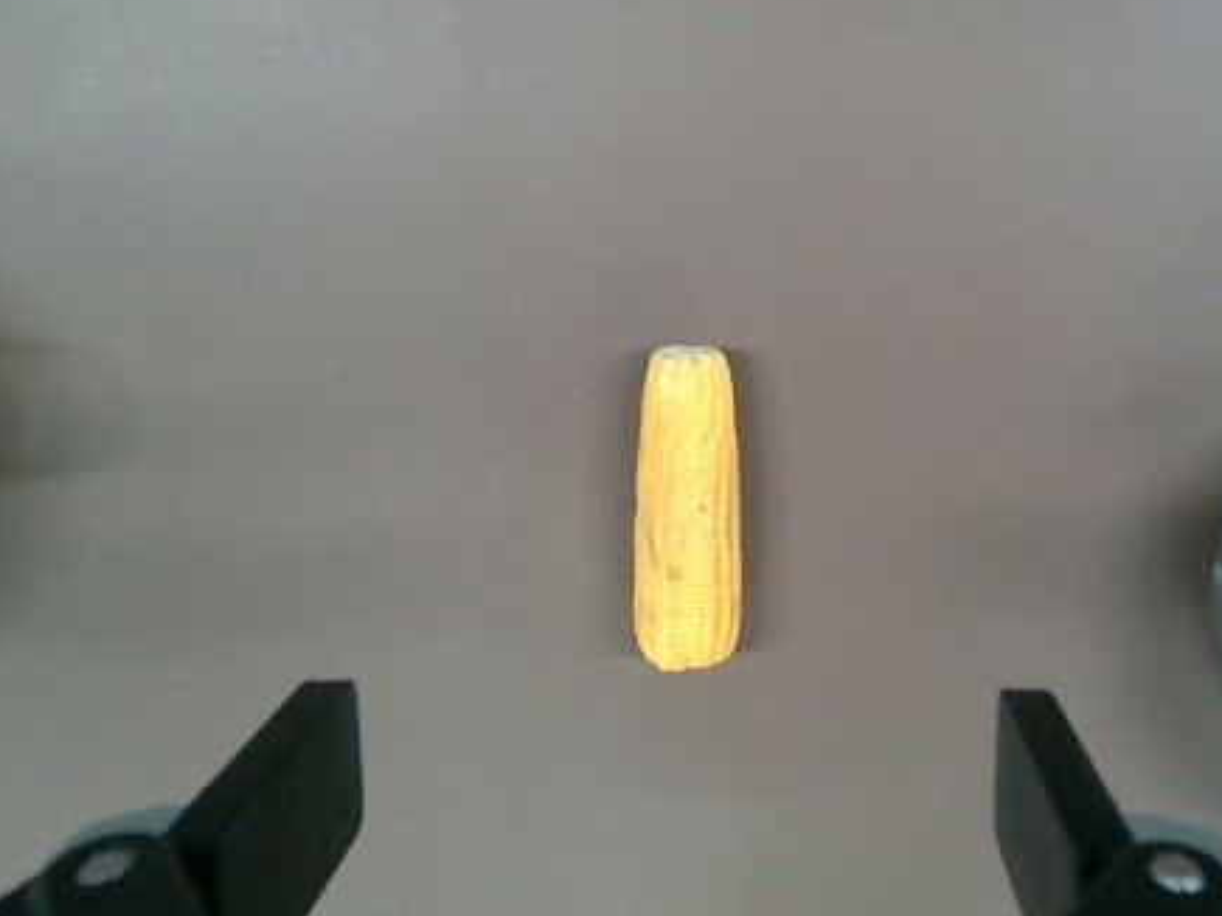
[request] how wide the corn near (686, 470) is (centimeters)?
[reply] 4.8 cm
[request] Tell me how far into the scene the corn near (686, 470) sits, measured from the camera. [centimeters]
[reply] 50.4 cm
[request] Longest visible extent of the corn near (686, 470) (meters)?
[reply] 0.155 m
